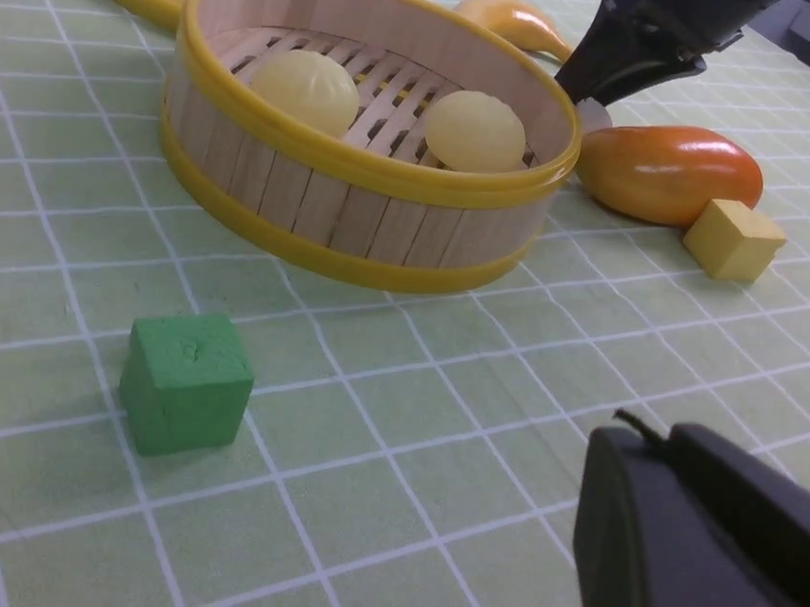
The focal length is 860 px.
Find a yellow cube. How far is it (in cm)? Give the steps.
Pixel: (735, 239)
Edge pixels: (699, 217), (765, 267)
Span in pixels = √((765 - 699)² + (267 - 217)²) = 83 px
Real span ≈ 4.7 cm
Depth = focal length · real span / span in pixels = 860 · 4.7 / 83 = 48.7 cm
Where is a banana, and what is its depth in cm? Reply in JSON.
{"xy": [498, 10], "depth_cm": 66.2}
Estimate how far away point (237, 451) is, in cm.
30.3
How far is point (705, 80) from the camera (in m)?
0.789
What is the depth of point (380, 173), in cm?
36.4
